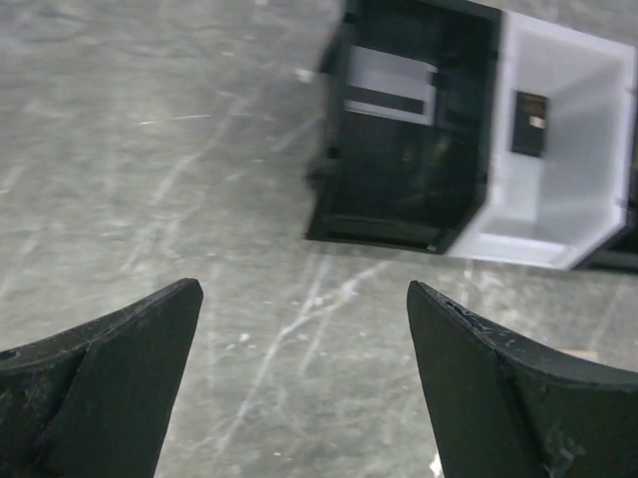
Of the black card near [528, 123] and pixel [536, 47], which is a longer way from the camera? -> the black card near [528, 123]
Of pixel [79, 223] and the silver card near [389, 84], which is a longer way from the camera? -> the silver card near [389, 84]
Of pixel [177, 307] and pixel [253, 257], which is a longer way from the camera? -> pixel [253, 257]
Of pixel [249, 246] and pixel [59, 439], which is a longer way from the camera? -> pixel [249, 246]
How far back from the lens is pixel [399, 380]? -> approximately 13.6 inches
